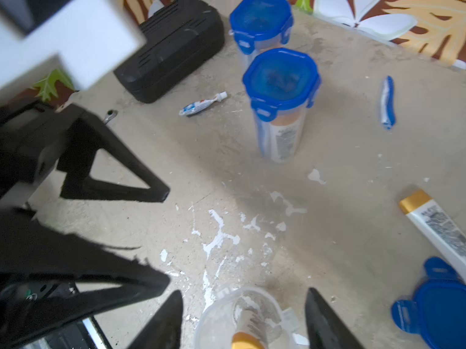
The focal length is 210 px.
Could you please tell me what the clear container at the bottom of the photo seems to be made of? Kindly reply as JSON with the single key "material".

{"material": "plastic"}

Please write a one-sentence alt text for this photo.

A robot gripper reaches over a worn tabletop scattered with clear containers, blue lids and other small items.

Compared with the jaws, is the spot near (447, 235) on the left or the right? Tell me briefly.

Hmm, right.

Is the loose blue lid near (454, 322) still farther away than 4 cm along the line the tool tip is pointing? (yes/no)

Yes

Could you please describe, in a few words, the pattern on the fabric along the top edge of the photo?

Flowers and leaves

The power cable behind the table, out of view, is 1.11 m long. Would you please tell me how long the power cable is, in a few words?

1.11 m long

